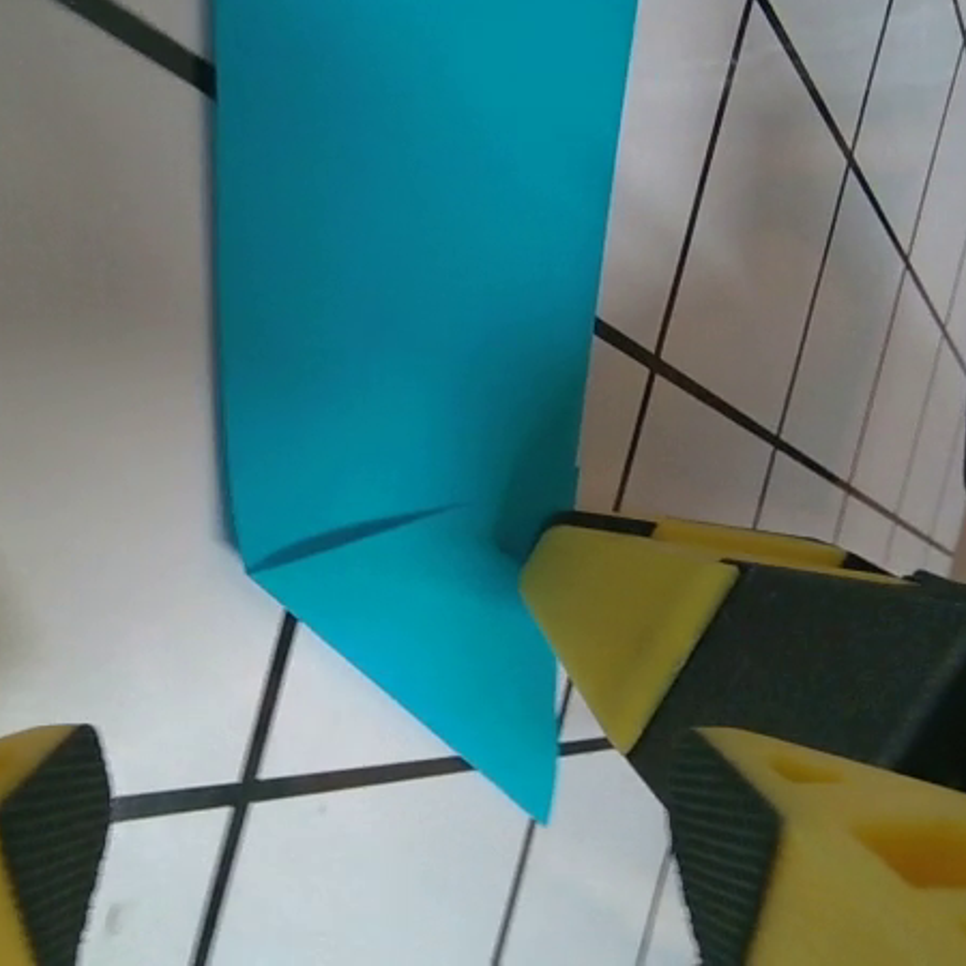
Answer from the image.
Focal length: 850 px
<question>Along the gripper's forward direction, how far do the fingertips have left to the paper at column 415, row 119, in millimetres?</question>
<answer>79</answer>
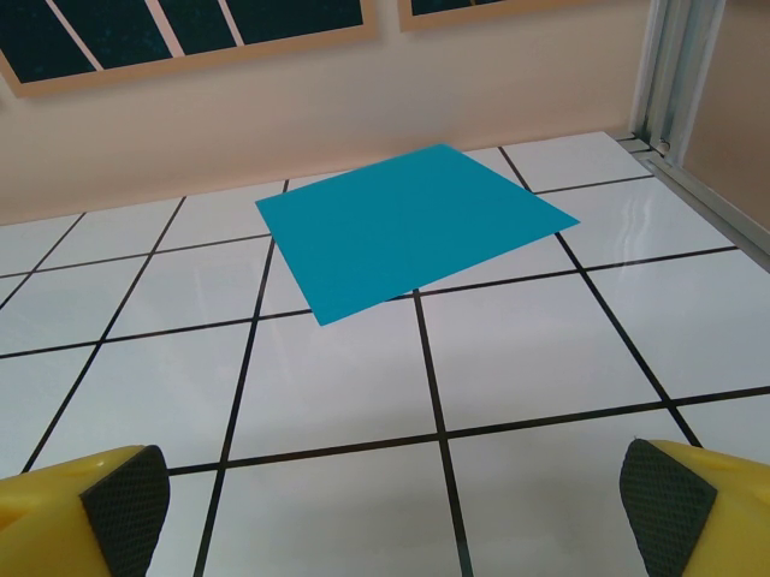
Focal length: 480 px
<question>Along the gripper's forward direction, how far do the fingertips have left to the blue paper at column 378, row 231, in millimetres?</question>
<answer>270</answer>
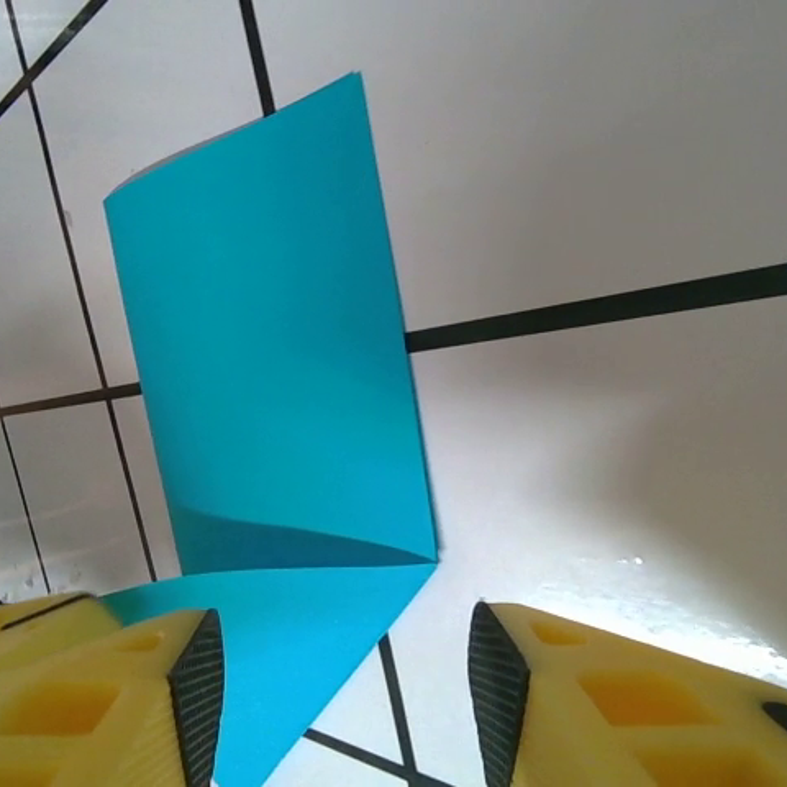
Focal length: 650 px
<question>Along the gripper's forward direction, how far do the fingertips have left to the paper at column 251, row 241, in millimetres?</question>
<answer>79</answer>
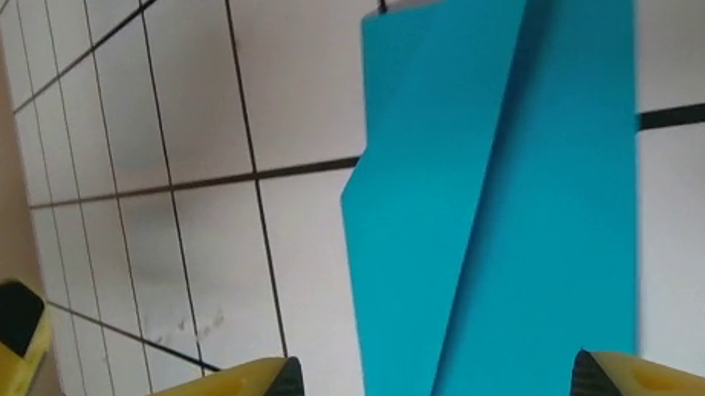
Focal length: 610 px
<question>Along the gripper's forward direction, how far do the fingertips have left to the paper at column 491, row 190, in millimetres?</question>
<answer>75</answer>
